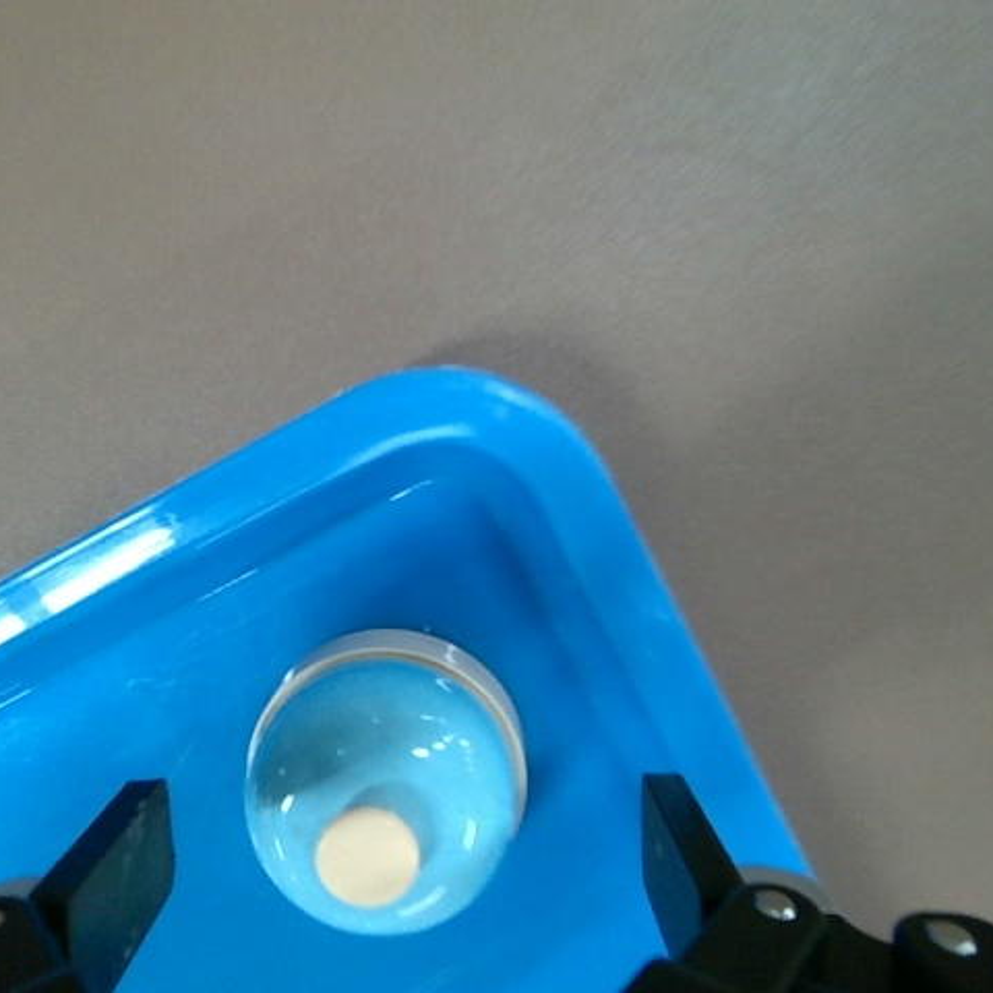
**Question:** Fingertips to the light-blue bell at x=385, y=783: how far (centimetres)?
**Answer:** 0.8 centimetres

